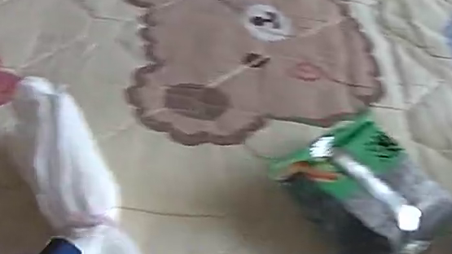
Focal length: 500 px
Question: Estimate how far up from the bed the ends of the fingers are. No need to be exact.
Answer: 97mm

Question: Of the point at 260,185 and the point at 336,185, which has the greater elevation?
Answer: the point at 336,185

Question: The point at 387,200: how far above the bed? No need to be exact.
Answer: 23mm

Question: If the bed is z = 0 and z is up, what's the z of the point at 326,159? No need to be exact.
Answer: 25mm

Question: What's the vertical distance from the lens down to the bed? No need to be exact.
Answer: 208mm

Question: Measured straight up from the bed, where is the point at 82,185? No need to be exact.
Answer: 34mm

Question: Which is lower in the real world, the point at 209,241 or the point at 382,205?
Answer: the point at 209,241

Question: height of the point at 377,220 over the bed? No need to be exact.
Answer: 22mm

